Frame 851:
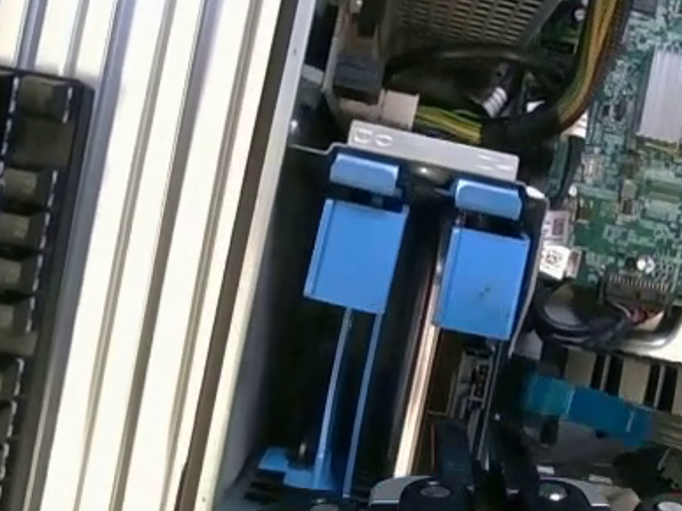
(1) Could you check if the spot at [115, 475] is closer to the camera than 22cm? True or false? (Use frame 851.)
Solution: False.
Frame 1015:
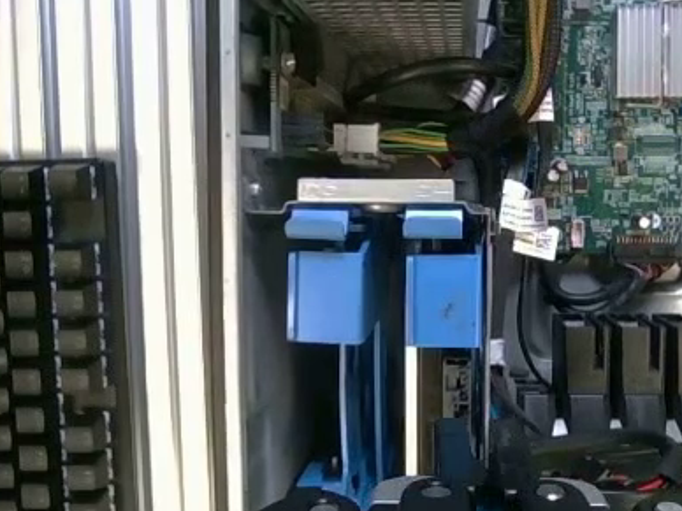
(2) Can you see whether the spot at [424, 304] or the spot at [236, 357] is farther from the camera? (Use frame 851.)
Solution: The spot at [424, 304] is more distant.
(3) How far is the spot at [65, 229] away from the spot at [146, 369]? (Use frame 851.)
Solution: It comes to 7.6cm.
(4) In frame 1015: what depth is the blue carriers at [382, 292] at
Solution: Depth: 22.8cm.
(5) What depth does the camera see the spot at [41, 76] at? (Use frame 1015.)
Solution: Depth: 38.3cm.
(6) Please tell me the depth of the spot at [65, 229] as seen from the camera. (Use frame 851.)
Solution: Looks like 33.6cm.
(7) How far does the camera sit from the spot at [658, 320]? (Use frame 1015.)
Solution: About 26.3cm from the camera.
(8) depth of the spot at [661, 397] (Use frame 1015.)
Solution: Close to 24.7cm.
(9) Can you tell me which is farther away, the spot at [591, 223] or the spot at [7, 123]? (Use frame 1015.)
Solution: That's the spot at [7, 123].
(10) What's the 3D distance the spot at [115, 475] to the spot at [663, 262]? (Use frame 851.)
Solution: About 28.2cm, straight-line.
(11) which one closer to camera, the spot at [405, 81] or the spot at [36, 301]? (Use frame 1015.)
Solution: The spot at [405, 81] is closer.
